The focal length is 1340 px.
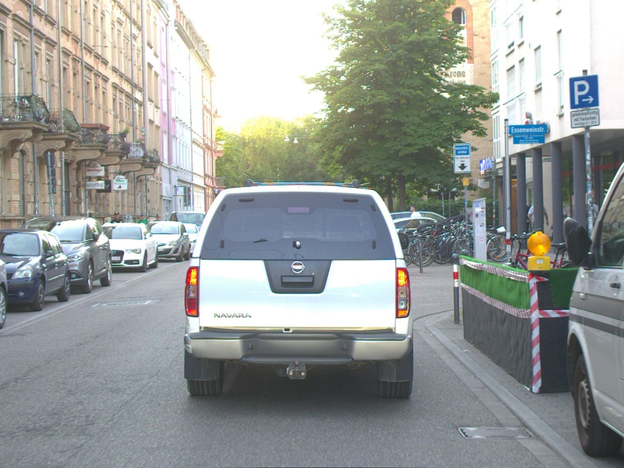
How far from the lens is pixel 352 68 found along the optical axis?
56.1 m

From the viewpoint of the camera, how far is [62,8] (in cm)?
5012

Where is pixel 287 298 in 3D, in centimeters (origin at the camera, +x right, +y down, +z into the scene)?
(-18, 48, 997)

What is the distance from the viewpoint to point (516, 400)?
11.2 meters

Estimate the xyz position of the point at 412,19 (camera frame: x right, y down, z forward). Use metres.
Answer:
(4.09, -8.67, 54.30)

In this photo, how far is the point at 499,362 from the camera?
45.7 feet

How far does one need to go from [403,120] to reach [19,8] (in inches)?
715

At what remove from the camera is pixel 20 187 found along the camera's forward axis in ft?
139

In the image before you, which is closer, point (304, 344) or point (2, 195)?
point (304, 344)

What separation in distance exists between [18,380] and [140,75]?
2314 inches

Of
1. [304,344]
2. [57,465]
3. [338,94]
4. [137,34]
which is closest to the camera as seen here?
[57,465]

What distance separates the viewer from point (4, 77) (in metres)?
40.2

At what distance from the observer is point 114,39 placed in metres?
63.4

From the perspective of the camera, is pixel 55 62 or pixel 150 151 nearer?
pixel 55 62

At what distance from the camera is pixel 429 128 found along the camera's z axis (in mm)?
53128

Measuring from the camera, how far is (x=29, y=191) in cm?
4305

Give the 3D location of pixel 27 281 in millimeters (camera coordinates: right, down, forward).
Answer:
(-4866, 816, 22920)

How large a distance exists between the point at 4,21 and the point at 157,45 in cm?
3840

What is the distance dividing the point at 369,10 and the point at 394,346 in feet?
148

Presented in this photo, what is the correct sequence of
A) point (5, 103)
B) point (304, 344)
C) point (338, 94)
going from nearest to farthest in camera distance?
point (304, 344) < point (5, 103) < point (338, 94)

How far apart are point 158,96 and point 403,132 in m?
27.8

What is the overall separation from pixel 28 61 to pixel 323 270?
35.2m

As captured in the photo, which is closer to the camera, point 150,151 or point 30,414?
point 30,414
